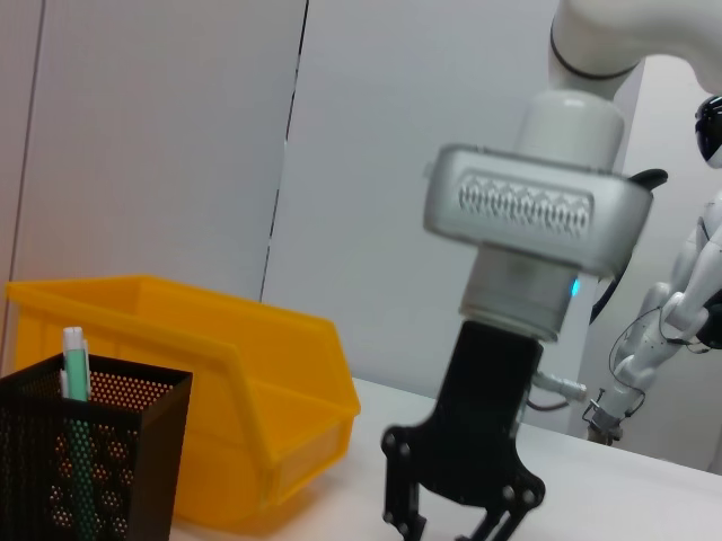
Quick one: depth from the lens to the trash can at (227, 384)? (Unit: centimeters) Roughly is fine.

I'd estimate 41 cm.

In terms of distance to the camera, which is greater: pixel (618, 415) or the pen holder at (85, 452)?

Probably pixel (618, 415).

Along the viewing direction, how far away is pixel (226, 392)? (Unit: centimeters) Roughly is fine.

Estimated at 41 cm.

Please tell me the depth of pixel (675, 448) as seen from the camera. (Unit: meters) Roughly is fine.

Its depth is about 2.19 m.

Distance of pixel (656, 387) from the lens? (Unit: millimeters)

Close to 2282 mm.

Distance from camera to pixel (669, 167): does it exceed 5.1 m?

no

